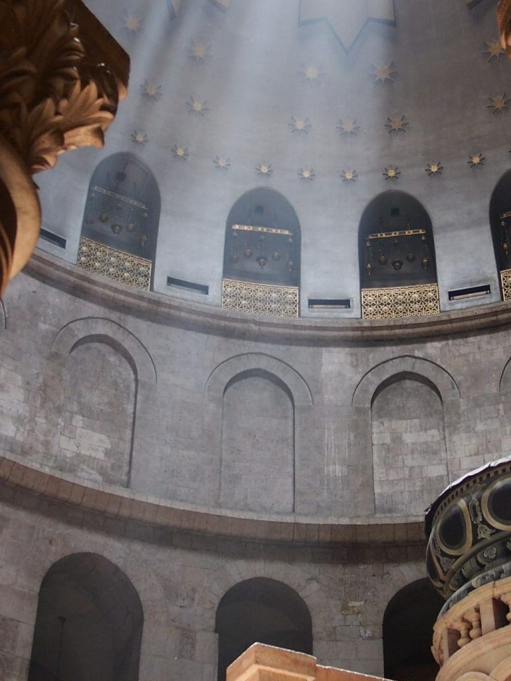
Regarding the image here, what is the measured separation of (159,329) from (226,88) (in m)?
5.80

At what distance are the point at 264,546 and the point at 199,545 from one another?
117 centimetres

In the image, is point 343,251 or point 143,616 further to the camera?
point 343,251

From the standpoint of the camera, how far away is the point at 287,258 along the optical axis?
2713cm

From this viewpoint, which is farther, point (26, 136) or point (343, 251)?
point (343, 251)

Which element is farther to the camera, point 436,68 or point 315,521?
point 436,68

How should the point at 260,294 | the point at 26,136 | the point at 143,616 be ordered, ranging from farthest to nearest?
1. the point at 260,294
2. the point at 143,616
3. the point at 26,136

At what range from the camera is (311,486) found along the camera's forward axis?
2429 centimetres

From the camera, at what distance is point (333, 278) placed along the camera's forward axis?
26715mm

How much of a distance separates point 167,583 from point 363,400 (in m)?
5.52

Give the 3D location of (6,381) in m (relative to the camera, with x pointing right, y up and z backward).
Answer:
(-4.17, -0.68, -22.70)

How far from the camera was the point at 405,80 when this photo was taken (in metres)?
27.8

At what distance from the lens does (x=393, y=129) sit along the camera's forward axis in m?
27.6

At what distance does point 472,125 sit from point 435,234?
2.43 m

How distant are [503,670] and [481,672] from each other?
1.04 feet

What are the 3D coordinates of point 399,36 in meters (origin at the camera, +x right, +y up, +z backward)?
(3.00, 6.35, -28.00)

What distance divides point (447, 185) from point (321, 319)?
13.0ft

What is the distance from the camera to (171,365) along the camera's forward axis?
2481cm

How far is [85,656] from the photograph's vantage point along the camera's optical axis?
2356 centimetres

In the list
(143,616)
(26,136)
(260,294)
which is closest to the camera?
(26,136)

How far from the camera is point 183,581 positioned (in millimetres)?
22322

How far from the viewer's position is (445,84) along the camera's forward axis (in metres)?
27.6

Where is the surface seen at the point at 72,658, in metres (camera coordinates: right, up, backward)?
(-3.21, -5.59, -23.62)
